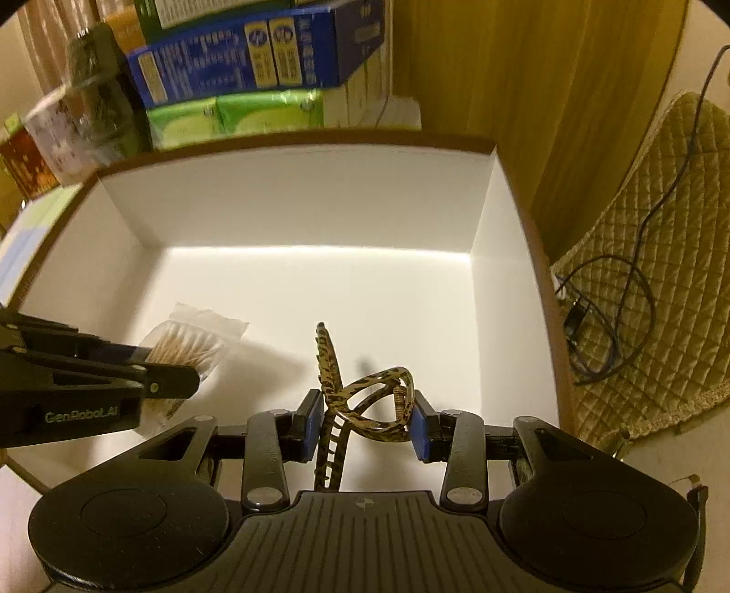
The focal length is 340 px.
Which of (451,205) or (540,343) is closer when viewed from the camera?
(540,343)

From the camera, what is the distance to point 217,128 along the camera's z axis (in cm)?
33.8

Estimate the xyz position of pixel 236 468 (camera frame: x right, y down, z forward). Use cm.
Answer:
(-7.9, 9.6, 18.9)

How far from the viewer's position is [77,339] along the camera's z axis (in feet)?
0.51

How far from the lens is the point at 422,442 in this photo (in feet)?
0.33

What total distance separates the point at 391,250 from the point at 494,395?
0.15 meters

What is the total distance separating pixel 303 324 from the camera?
25.9 cm

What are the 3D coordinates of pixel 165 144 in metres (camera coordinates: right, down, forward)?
(-0.273, -0.237, 0.372)

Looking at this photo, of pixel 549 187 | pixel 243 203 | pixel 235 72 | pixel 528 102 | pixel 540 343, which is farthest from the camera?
pixel 549 187

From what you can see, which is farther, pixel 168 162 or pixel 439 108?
pixel 439 108

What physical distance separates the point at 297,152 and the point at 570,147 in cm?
55.7

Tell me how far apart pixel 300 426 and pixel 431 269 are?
209 mm

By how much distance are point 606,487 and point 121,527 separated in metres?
0.09

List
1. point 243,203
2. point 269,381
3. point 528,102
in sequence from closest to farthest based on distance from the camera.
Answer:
point 269,381
point 243,203
point 528,102

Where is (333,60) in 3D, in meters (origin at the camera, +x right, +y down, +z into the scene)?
(-0.028, -0.241, 0.256)

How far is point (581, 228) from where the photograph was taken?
2.175ft

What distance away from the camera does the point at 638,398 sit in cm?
39.2

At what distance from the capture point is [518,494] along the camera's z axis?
5.4 centimetres

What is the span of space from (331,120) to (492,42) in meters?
0.31

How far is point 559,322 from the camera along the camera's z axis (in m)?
0.13

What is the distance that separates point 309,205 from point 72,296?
22.2cm

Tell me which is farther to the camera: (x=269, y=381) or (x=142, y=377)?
(x=269, y=381)

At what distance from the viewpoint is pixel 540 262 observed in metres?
0.14
